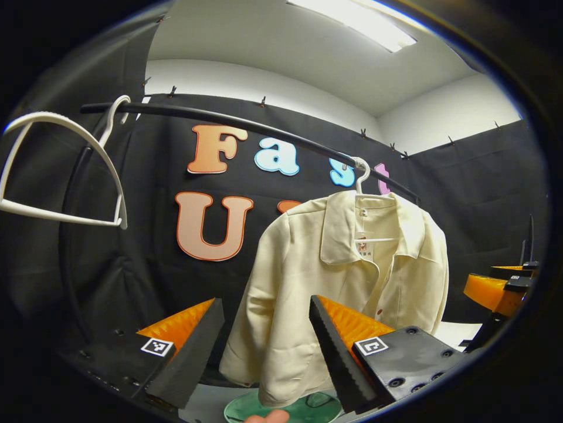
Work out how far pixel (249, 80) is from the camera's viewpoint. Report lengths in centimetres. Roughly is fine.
About 131 centimetres.

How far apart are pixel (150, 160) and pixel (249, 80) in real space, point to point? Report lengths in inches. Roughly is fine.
Best guess: 51 inches.

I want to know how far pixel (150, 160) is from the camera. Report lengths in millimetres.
Maybe 702 millimetres.

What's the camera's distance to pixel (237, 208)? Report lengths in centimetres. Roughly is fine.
Somewhere near 78 centimetres.

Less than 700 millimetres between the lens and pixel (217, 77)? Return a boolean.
False

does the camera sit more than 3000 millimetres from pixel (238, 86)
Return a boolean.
False

